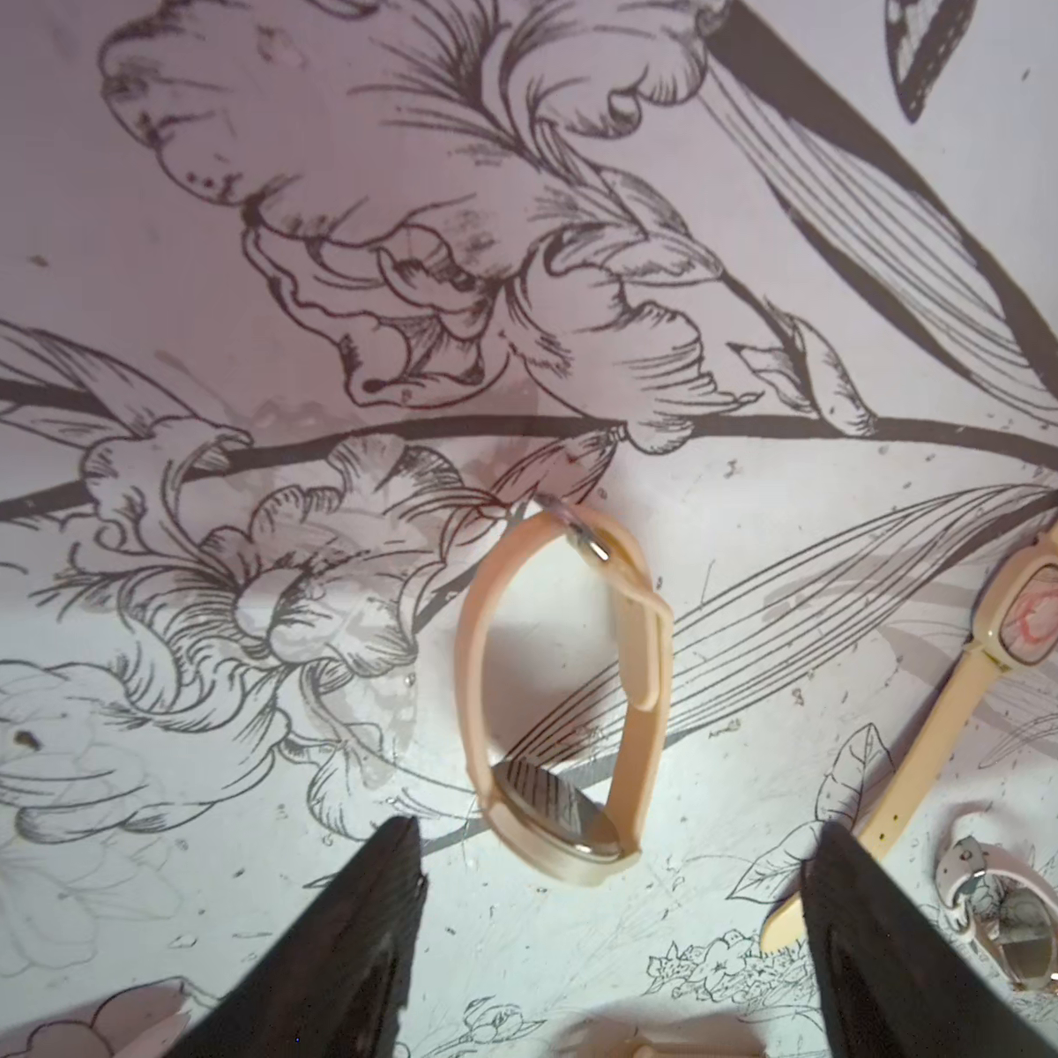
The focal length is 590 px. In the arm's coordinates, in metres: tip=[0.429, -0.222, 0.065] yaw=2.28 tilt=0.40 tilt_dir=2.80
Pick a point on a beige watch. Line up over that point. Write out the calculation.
Beige watch: at (560, 696)
Going straight down, the gripper lands at: (546, 687)
Gap right in the picture ≈ 0.003 m
Gap up in the picture ≈ -0.003 m
Picture right, in the arm's axes = (cos(yaw), sin(yaw)) = (cos(2.28), sin(2.28)) = (-0.651, 0.759)
Picture up, in the arm's axes = (-sin(yaw), cos(yaw)) = (-0.759, -0.651)
Move = gap right × picture right + gap up × picture up = 0.003 × (-0.651, 0.759) + (-0.003) × (-0.759, -0.651) = (0.000, 0.004) m
Goal = tip + move = (0.429, -0.222) + (0.000, 0.004) = (0.429, -0.218) m
Distance to move = √(0.000² + 0.004²) = 0.004 m
Lined up to begin with (within 0.02 m)? 0.004 < 0.02, so yes
